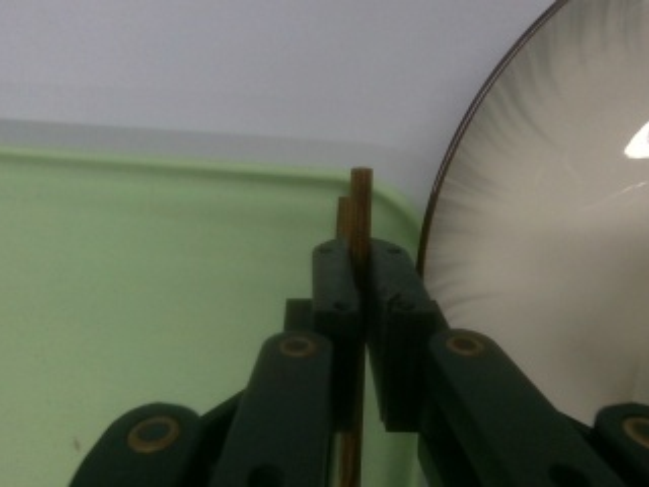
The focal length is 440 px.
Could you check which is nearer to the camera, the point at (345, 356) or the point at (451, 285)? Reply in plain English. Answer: Between the point at (345, 356) and the point at (451, 285), the one that comes first in depth is the point at (345, 356).
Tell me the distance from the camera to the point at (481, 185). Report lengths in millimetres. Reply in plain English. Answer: The point at (481, 185) has a depth from the camera of 133 mm.
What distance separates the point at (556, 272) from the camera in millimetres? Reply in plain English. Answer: The distance from the camera to the point at (556, 272) is 136 mm.
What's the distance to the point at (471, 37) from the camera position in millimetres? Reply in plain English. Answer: The camera is separated from the point at (471, 37) by 134 mm.
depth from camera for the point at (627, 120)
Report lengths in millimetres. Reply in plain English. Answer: Looking through the camera, the point at (627, 120) is about 126 mm away.
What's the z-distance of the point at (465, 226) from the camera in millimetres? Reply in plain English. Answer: The image puts the point at (465, 226) at a depth of 135 mm.
